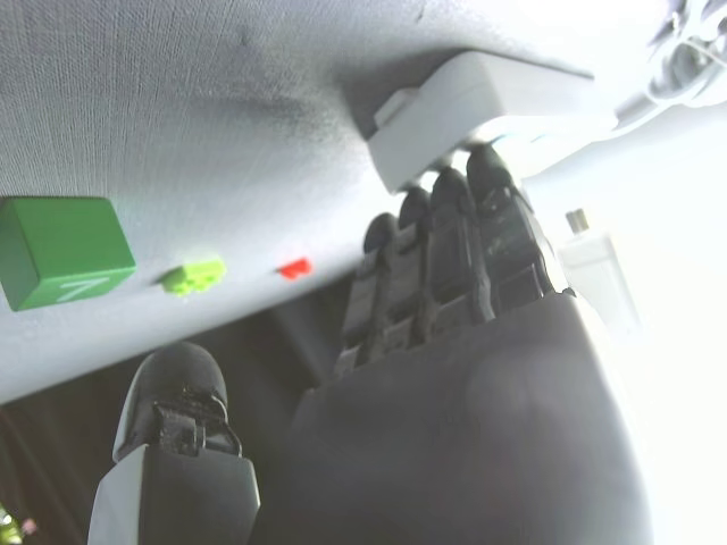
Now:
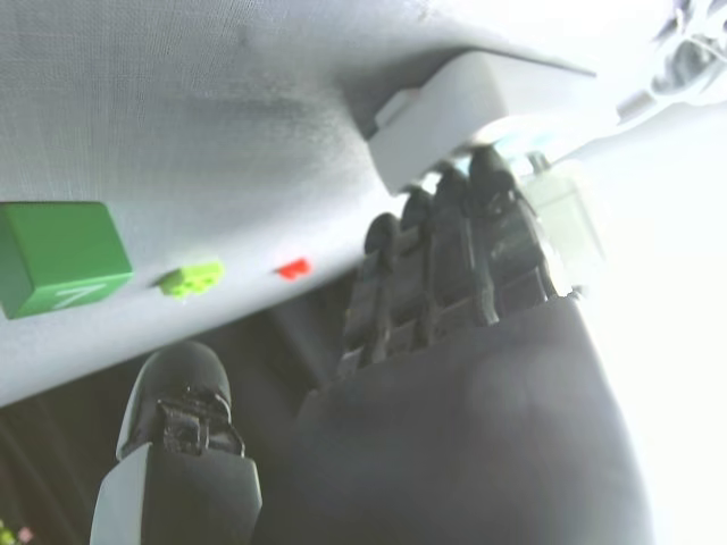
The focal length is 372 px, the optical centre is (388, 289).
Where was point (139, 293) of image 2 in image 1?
[141, 290]
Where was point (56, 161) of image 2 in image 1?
[62, 156]
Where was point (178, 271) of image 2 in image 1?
[180, 269]
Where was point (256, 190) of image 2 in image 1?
[257, 188]
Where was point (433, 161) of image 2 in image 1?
[431, 160]
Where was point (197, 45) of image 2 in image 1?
[199, 45]
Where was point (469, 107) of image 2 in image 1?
[466, 106]
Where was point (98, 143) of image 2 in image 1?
[103, 139]
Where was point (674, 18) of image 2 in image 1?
[670, 21]
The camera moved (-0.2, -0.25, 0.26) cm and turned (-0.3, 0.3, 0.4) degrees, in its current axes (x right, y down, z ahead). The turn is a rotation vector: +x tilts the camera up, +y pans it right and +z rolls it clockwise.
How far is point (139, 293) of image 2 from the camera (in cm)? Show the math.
In image 1: (141, 290)
Lens distortion: small
With the camera's turn undone = (141, 290) rotated by (0.3, -0.3, -0.4) degrees = (138, 290)
Shift in y = 290 - 293 = -3 px, too small to triangulate
Depth by eye ~ 26.8 cm
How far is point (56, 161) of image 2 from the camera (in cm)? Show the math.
In image 1: (62, 156)
Lens distortion: small
With the camera's turn undone = (62, 156) rotated by (0.3, -0.3, -0.4) degrees = (57, 155)
Shift in y = 155 - 161 = -6 px, too small to triangulate
Depth by eye ~ 10.4 cm
